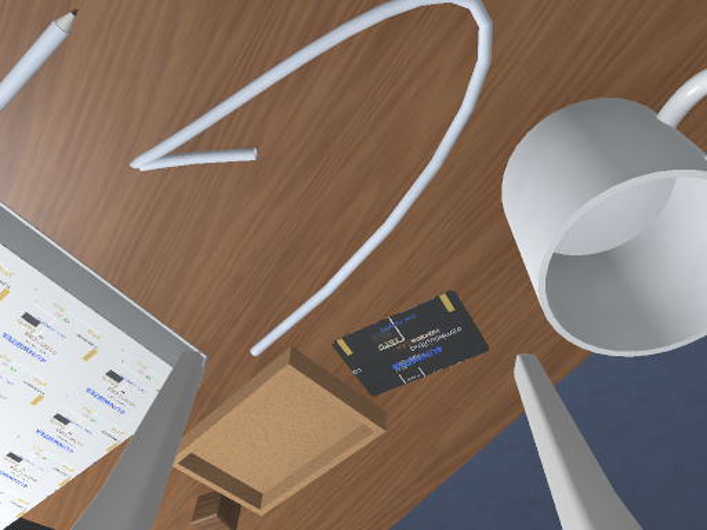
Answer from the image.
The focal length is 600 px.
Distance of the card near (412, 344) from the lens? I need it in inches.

Around 14.8 in.

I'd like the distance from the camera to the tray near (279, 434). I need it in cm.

It's about 42.2 cm away.

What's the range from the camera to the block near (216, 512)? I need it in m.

I'd say 0.442 m.

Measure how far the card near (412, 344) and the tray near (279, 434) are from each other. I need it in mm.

Roughly 122 mm in a straight line.

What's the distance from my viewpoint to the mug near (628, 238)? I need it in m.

About 0.326 m.

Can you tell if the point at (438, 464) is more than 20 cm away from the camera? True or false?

true

